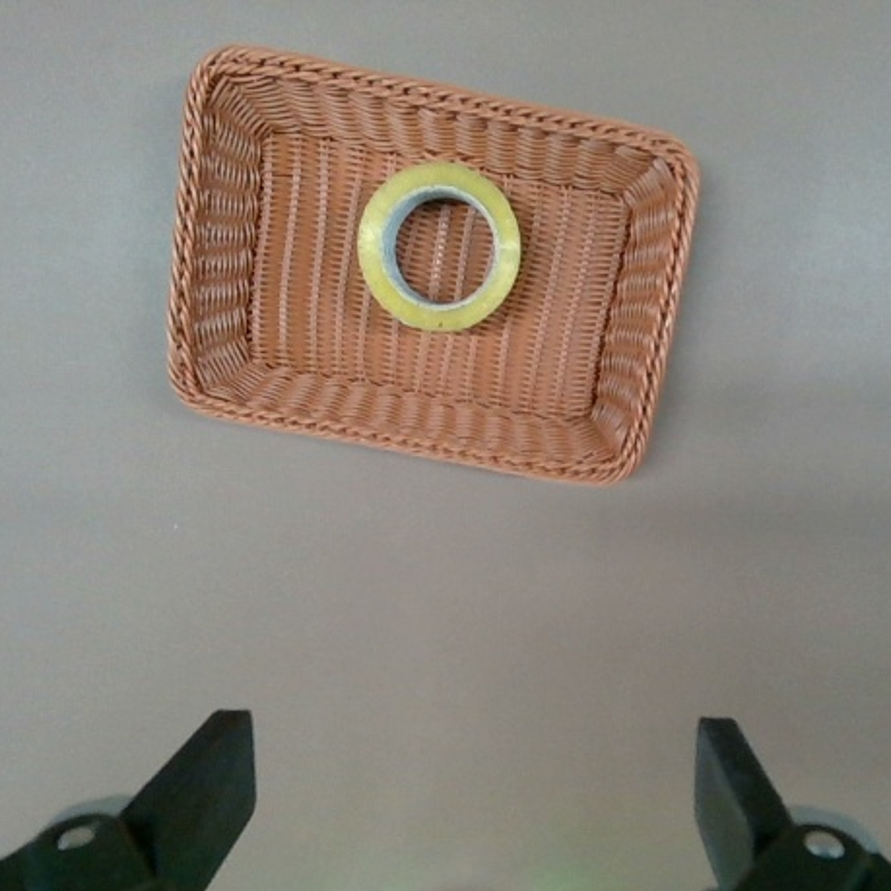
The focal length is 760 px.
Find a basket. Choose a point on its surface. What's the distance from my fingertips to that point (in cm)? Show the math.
Where the fingertips would meet: pixel (477, 758), depth ~ 16.4 cm
Basket: pixel (424, 416), depth ~ 56.5 cm
Ahead = object depth - fingertip depth = 56.5 - 16.4 = 40.1 cm
Right of the fingertips ~ -6.5 cm
Down from the fingertips ~ -10.6 cm
Total distance = sqrt(ahead**2 + right**2 + down**2) = sqrt(40.1**2 + (-6.5)**2 + (-10.6)**2) = 42.0 cm
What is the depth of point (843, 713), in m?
0.661
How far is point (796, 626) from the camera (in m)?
0.642
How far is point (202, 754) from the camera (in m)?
0.130
